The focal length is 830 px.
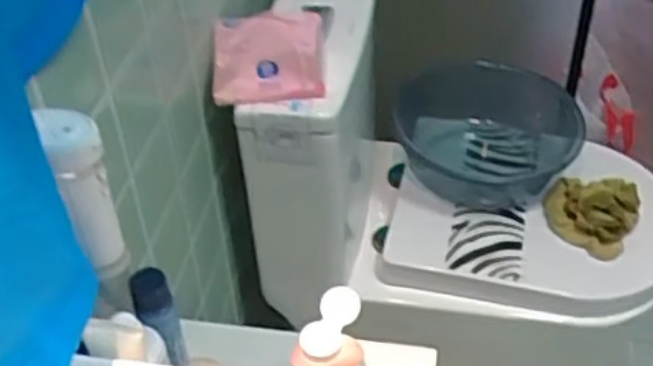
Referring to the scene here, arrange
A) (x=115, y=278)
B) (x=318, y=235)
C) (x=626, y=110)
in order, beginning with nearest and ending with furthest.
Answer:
(x=115, y=278) → (x=318, y=235) → (x=626, y=110)

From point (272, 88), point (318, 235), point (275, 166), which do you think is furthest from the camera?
point (318, 235)

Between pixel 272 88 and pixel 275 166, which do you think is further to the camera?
pixel 275 166

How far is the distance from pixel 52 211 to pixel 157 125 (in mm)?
546

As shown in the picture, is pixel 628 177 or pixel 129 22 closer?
pixel 129 22

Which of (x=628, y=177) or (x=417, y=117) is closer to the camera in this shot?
(x=628, y=177)

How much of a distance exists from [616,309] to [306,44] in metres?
0.560

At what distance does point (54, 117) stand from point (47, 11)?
0.496ft

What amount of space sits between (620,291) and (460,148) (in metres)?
0.334

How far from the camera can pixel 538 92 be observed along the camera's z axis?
1.283 m

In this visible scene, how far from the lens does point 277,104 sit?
0.946 m

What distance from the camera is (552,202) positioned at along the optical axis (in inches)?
46.82

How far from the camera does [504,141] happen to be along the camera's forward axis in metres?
1.330

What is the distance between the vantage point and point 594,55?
6.696ft

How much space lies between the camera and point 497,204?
1.194 m

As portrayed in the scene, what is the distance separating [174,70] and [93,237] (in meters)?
0.393

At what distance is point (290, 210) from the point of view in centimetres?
112.7

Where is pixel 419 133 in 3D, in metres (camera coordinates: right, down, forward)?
(0.150, -0.080, 1.343)

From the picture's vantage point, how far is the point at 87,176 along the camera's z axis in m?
0.547

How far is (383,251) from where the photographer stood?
3.861 feet

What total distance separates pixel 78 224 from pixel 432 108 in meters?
0.838

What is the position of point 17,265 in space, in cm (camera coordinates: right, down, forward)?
(-15.2, 4.1, 40.7)

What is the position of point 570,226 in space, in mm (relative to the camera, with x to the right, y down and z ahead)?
(342, 62, 1167)
